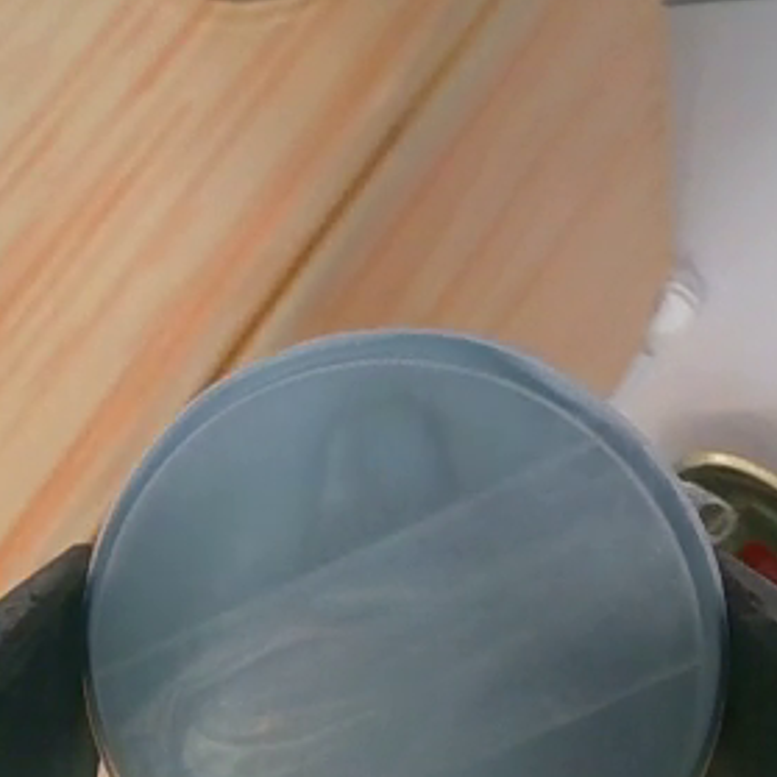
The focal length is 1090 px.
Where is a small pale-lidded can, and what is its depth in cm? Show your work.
Location: (405, 647)
Opposite edges: (90, 648), (725, 648)
Span in pixels = 725 − 90 = 635 px
Physical span ≈ 7.2 cm
Depth = focal length × physical span ÷ span in pixels = 1090 × 7.2 ÷ 635 = 12.4 cm
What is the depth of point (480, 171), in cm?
31.9
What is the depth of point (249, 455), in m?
0.125
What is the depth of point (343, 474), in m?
0.123
